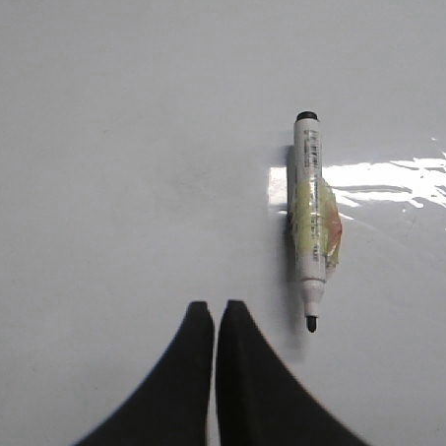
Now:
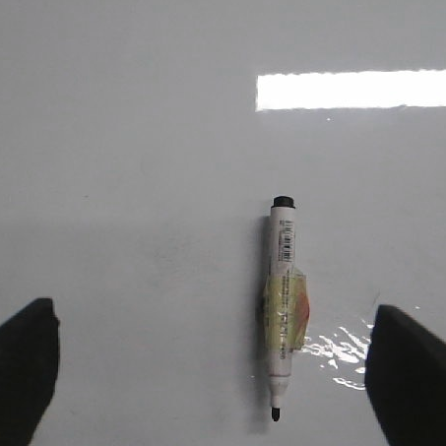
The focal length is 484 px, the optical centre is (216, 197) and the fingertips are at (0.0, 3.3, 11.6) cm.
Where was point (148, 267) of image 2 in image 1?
[166, 193]
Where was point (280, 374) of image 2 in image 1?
[314, 277]
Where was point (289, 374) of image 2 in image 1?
[325, 281]
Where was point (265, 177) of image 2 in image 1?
[286, 103]
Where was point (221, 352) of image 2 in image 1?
[246, 276]
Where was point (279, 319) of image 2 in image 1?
[309, 221]
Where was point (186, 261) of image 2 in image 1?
[207, 187]
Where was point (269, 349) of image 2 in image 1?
[300, 254]
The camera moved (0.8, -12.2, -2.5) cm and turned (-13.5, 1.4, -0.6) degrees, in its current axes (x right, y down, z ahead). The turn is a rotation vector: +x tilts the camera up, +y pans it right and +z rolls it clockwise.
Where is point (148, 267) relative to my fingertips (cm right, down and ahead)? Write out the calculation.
In image 1: (166, 193)
Lens distortion: small
Without the rotation = (166, 193) rotated by (13.5, -1.4, 0.6) degrees = (153, 76)
Disparity in y = 76 - 267 = -191 px
Pixels from centre = 76 - 197 = -121 px
Depth = (focal length * move down - pixels from centre * move ahead) / disparity = (484 * (-12.2) - (-121) * (-2.5)) / (-191) = (-5904.8 - 302.5) / (-191) = -6207.3 / (-191) = 32.5 cm
Right of the camera = (x - centre x) * depth / focal length = (148 - 216) * 32.5 / 484 = -4.6 cm
Down from the camera = (y - centre y) * depth / focal length = (267 - 197) * 32.5 / 484 = 4.7 cm
Offset = (right, down, depth) - fingertips = (-4.6, 4.7, 32.5) - (0.0, 3.3, 11.6) = (-4.6, 1.4, 20.9) cm
Between the fingers? no
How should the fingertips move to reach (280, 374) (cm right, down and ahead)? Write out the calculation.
In image 1: (314, 277)
Lens distortion: small
Without the rotation = (314, 277) rotated by (13.5, -1.4, 0.6) degrees = (300, 163)
Disparity in y = 163 - 374 = -211 px
Pixels from centre = 163 - 197 = -34 px
Depth = (focal length * move down - pixels from centre * move ahead) / disparity = (484 * (-12.2) - (-34) * (-2.5)) / (-211) = (-5904.8 - 85) / (-211) = -5989.8 / (-211) = 28.4 cm
Right of the camera = (x - centre x) * depth / focal length = (280 - 216) * 28.4 / 484 = 3.8 cm
Down from the camera = (y - centre y) * depth / focal length = (374 - 197) * 28.4 / 484 = 10.4 cm
Offset = (right, down, depth) - fingertips = (3.8, 10.4, 28.4) - (0.0, 3.3, 11.6) = (3.8, 7.1, 16.8) cm
Between the fingers? no
